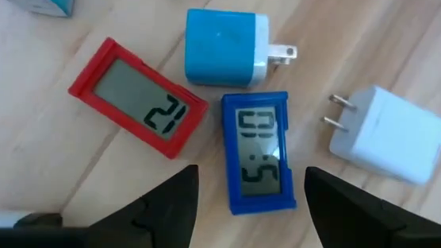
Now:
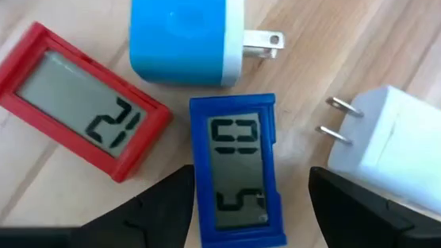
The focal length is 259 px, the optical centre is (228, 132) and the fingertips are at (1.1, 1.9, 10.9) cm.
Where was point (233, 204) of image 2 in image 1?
[255, 177]
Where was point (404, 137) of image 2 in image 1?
[387, 126]
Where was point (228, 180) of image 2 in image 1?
[250, 158]
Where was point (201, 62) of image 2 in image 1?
[234, 68]
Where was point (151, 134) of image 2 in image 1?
[194, 123]
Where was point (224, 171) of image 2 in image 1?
[248, 151]
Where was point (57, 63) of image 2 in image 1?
[122, 69]
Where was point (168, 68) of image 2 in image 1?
[211, 73]
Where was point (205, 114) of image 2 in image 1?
[234, 107]
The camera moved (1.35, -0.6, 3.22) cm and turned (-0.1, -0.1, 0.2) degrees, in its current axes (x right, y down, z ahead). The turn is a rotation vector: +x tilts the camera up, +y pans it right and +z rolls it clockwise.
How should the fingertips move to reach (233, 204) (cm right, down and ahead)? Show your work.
Same point in image 1: (255, 177)
Lens distortion: small
Corrected for the turn = (255, 177) rotated by (0.1, 0.1, -0.2) degrees = (256, 176)
Disparity in y = 176 - 204 = -28 px
Pixels from centre = 176 - 132 = 44 px
Depth = (focal length × move down - pixels from centre × move ahead) / disparity = (259 × (-0.6) - 44 × 3.22) / (-28) = (-155.4 - 141.68) / (-28) = -297.08 / (-28) = 10.6 cm
Right of the camera = (x - centre x) × depth / focal length = (233 - 228) × 10.6 / 259 = 0.2 cm
Down from the camera = (y - centre y) × depth / focal length = (204 - 132) × 10.6 / 259 = 2.9 cm
From the fingertips = (right, down, depth) - fingertips = (0.2, 2.9, 10.6) - (1.1, 1.9, 10.9) = (-0.9, 1.0, -0.3) cm
Between the fingers? yes
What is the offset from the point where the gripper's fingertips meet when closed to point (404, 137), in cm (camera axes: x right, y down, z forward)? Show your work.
Same point in image 1: (387, 126)
Lens distortion: small
Corrected for the turn = (387, 126) rotated by (0.1, 0.1, -0.2) degrees = (388, 125)
Disparity in x = 388 - 404 = -16 px
Pixels from centre = 388 - 228 = 160 px
Depth = (focal length × move right - pixels from centre × move ahead) / disparity = (259 × 1.35 - 160 × 3.22) / (-16) = (349.65 - 515.2) / (-16) = -165.55 / (-16) = 10.3 cm
Right of the camera = (x - centre x) × depth / focal length = (404 - 228) × 10.3 / 259 = 7.0 cm
Down from the camera = (y - centre y) × depth / focal length = (137 - 132) × 10.3 / 259 = 0.2 cm
From the fingertips = (right, down, depth) - fingertips = (7.0, 0.2, 10.3) - (1.1, 1.9, 10.9) = (5.9, -1.7, -0.6) cm
Between the fingers? no
